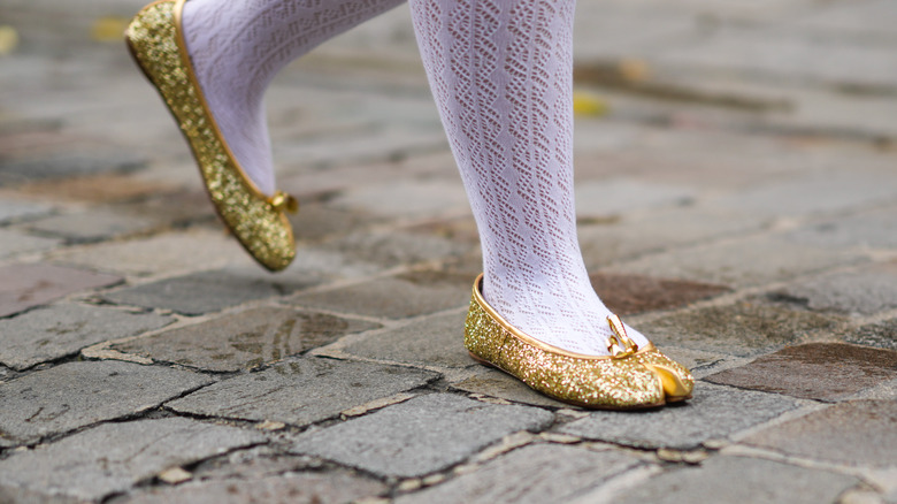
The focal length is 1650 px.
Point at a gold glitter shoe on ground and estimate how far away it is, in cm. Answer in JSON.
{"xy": [575, 368], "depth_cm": 155.3}
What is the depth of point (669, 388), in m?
1.508
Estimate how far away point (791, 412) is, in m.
1.495
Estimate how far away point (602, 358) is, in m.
1.555
